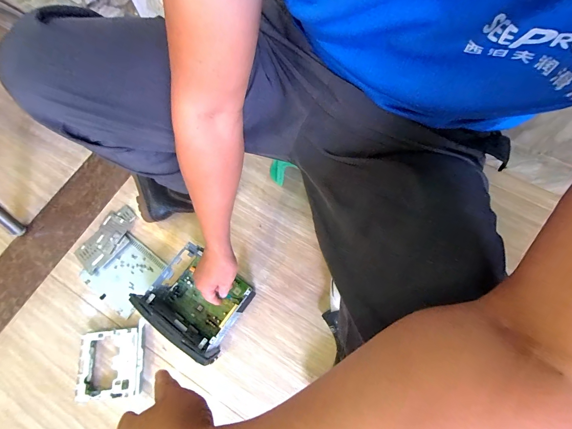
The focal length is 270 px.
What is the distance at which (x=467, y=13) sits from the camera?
173 millimetres

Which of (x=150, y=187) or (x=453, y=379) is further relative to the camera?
(x=150, y=187)

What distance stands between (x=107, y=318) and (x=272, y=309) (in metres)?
0.396

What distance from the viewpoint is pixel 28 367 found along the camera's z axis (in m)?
0.634

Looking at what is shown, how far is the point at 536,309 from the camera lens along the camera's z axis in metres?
0.158

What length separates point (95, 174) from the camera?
0.789m

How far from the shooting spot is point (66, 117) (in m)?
0.334

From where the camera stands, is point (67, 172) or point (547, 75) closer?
point (547, 75)

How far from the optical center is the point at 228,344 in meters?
0.634

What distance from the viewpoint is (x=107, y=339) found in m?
0.619

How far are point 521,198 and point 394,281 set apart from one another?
73.2 cm

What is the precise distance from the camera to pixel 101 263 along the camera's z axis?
69.6 centimetres

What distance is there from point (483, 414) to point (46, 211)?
3.227ft

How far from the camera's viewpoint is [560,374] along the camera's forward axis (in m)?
0.139

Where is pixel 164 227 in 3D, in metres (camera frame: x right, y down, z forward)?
(-0.328, 0.034, 0.736)

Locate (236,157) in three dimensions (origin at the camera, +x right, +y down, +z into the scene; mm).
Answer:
(-71, -82, 390)

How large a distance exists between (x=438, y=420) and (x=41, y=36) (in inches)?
18.88

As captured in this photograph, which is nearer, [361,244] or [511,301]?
[511,301]

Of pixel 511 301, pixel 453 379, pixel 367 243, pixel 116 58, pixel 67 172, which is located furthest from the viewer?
pixel 67 172

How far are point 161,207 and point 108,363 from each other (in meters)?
0.367

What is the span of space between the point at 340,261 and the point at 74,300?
69.8cm

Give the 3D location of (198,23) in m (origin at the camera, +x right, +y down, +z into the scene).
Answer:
(-0.077, -0.167, 0.239)

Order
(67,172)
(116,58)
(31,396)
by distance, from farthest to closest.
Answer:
(67,172)
(31,396)
(116,58)
